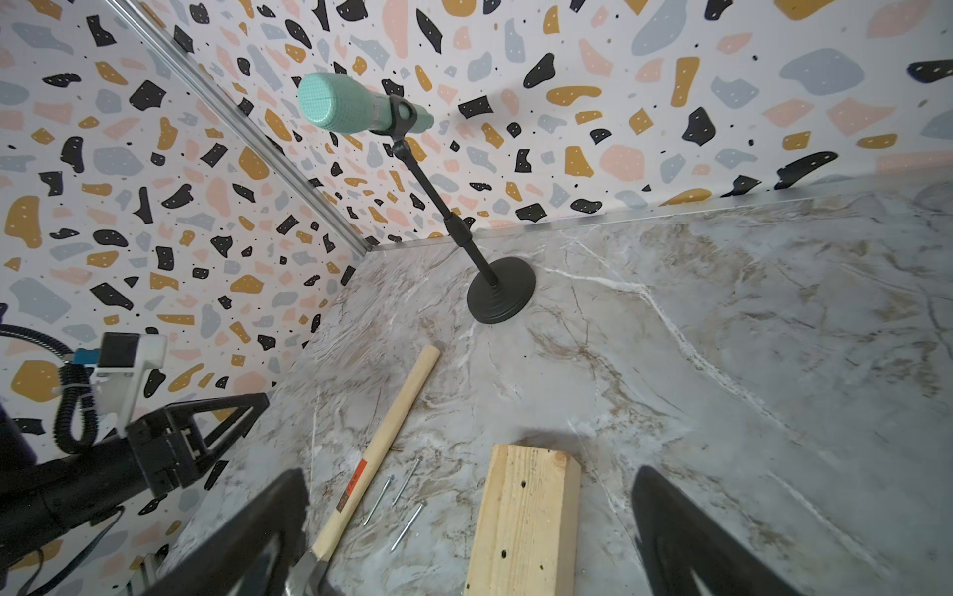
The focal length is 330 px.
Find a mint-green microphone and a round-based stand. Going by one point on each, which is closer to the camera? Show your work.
Mint-green microphone: at (339, 104), depth ≈ 27.6 cm
Round-based stand: at (494, 303), depth ≈ 50.0 cm
Compare the depths: 27.6 < 50.0
Answer: mint-green microphone
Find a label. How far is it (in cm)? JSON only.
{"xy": [362, 464], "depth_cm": 44.9}
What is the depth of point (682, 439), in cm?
29.5
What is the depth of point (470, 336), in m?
0.513
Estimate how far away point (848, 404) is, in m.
0.253
